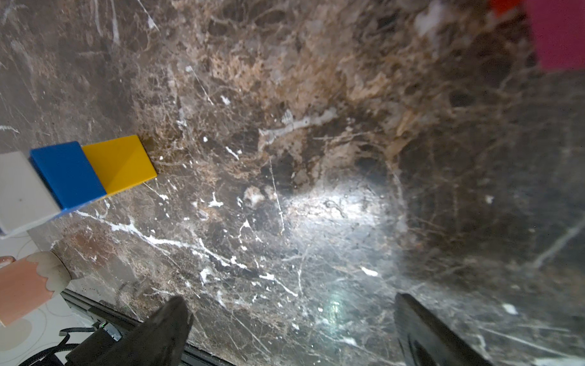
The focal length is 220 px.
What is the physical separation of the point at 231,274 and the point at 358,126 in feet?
0.479

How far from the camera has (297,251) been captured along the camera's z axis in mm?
134

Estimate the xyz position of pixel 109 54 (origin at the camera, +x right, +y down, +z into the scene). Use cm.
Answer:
(-12.3, -8.0, 14.3)

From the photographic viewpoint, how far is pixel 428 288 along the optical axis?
0.346 ft

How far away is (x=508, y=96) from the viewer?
0.229ft

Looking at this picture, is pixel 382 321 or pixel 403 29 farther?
pixel 382 321

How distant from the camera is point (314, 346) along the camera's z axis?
16.3 cm

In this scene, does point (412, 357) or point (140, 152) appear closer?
point (412, 357)

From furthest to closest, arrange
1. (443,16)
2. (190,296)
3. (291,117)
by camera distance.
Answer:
(190,296) → (291,117) → (443,16)

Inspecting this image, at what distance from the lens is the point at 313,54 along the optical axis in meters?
0.090

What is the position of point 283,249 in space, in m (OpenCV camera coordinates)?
(-0.006, 0.040, 0.139)

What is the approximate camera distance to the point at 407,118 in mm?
84

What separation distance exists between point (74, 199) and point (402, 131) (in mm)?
165

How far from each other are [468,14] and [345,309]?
0.141 m

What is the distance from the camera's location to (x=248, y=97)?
0.361 feet

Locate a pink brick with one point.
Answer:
(563, 30)

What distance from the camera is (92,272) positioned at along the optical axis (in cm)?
35.0

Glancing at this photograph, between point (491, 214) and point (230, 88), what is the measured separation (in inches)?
5.00
